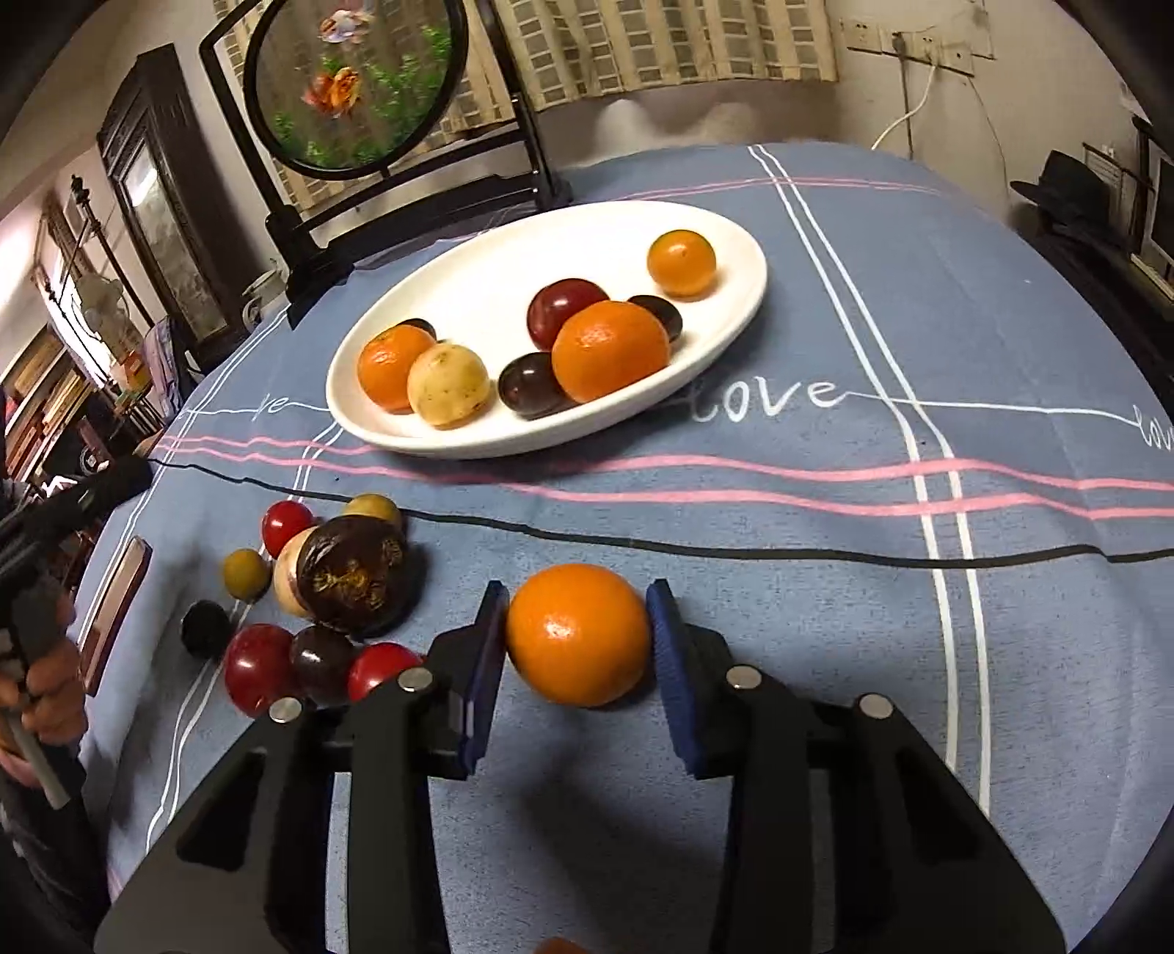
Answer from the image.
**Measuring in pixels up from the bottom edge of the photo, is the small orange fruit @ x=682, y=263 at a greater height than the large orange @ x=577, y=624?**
yes

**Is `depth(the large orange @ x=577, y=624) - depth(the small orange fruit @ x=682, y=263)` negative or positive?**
negative

